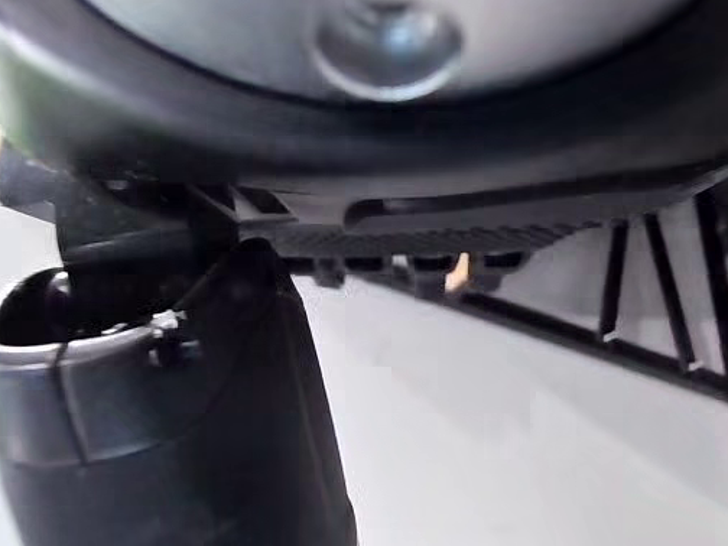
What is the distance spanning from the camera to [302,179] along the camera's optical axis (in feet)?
0.197

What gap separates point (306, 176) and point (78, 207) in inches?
1.28

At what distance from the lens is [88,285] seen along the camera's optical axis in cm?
6.2

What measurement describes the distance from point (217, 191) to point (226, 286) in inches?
0.56

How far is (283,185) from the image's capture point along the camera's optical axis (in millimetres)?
62

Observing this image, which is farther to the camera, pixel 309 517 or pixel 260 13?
pixel 309 517

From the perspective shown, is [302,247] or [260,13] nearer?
[260,13]

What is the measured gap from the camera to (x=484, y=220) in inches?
2.90

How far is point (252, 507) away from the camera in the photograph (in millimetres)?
60

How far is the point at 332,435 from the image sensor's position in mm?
79

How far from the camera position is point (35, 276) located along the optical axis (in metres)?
0.062

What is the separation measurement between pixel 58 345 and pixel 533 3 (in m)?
0.067

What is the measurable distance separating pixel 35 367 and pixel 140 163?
1.12 inches

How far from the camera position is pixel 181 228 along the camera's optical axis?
59 millimetres

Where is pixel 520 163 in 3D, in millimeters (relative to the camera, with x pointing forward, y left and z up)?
(60, -21, 15)

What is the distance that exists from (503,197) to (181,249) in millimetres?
47

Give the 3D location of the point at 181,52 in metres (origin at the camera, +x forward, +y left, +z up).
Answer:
(0.051, 0.021, 0.025)

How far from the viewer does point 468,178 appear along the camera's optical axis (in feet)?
0.203

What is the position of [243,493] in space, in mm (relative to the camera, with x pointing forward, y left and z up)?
(59, 17, -31)

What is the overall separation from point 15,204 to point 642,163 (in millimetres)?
90
